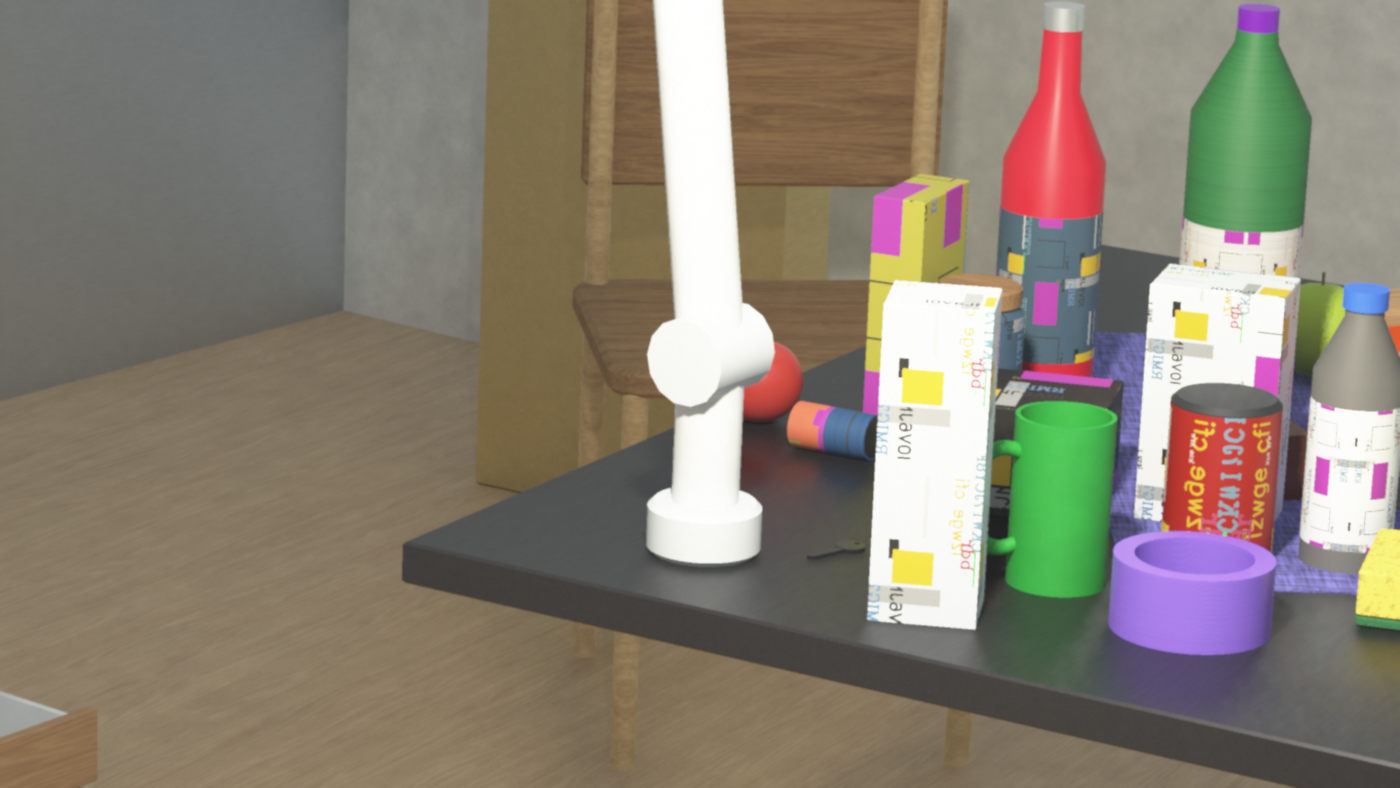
Along the viewing direction, how far away is the mug seen at <1058, 498>? [m]
Answer: 2.74 metres
Along the viewing direction, how far away is the bottle seen at <1352, 437>? [m]
Answer: 2.81 metres
Along the viewing direction, how far away is the can seen at <1222, 461>? [m]
Answer: 2.80 metres
Along the viewing direction, how far away is the battery seen at <833, 430>? [m]
Answer: 3.04 metres
Along the viewing direction, how far away is the spot at <1382, 79>? [m]
Answer: 5.49 metres
Along the viewing direction, how far away is the spot at <1217, 73>? [m]
Answer: 3.10 metres
